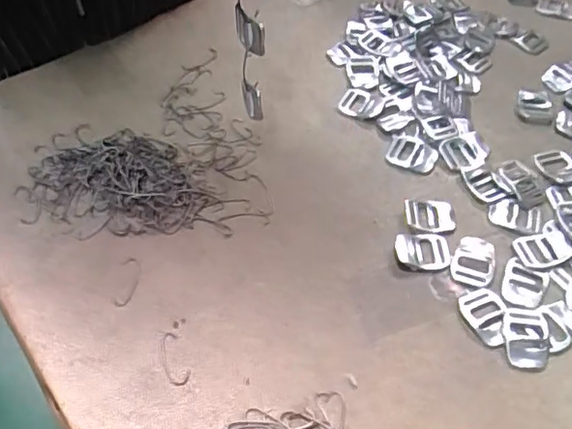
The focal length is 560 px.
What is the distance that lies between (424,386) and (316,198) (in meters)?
0.16

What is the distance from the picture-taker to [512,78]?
0.52 meters

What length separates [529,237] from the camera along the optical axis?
16.28 inches

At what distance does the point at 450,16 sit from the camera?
578 millimetres

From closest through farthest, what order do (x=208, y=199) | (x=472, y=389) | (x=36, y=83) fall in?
(x=472, y=389), (x=208, y=199), (x=36, y=83)

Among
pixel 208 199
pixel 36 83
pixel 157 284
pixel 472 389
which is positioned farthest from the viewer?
pixel 36 83

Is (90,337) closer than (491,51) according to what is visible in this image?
Yes

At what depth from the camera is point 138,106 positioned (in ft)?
1.63

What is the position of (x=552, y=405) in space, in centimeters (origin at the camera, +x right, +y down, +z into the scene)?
(16.2, 11.6, 34.3)

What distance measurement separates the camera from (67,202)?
0.43 m

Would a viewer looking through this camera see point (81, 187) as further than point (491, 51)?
No

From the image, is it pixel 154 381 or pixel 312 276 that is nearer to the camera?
pixel 154 381

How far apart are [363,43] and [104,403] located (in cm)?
39.6

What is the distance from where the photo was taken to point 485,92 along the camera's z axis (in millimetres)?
514

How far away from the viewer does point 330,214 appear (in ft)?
1.40

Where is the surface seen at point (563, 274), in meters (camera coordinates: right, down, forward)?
(0.194, 0.042, 0.393)

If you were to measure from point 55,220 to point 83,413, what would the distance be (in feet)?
0.50

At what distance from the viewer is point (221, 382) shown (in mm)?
350

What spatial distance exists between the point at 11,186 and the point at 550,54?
0.50 m

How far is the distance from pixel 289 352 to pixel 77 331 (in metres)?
0.14

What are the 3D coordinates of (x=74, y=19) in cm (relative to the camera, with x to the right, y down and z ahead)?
(-19.0, -17.4, 50.4)

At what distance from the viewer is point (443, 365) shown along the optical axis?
357 mm
